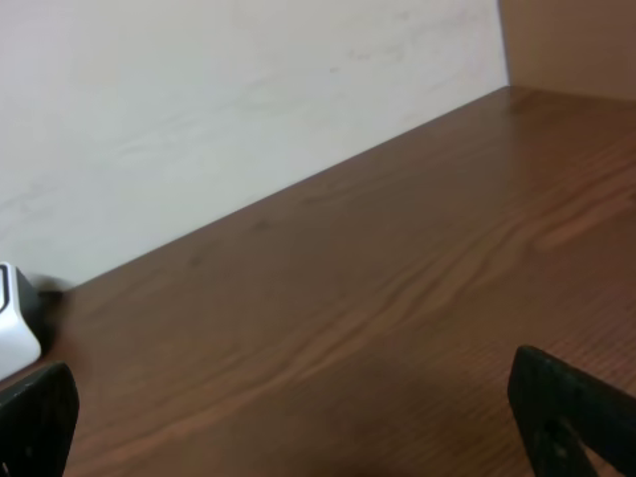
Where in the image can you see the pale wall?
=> [195, 119]
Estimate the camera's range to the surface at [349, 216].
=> 19.9 in
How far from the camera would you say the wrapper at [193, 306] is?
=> No wrapper in view
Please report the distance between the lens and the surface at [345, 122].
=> 23.9 in
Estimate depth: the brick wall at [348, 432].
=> Not found
